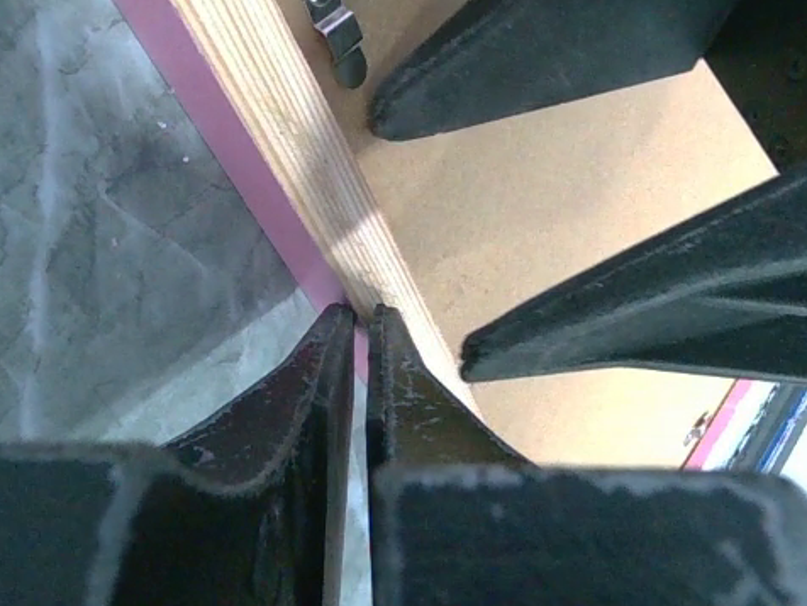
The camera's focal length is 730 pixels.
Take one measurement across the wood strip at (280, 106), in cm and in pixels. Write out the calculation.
True size ≈ 1.4 cm
Edge pixels: (247, 127), (318, 84)
Size in pixels = √((318 - 247)² + (127 - 84)²) = 83 px
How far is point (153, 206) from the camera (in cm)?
13.0
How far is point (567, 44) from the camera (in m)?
0.140
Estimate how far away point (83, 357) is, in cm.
12.9
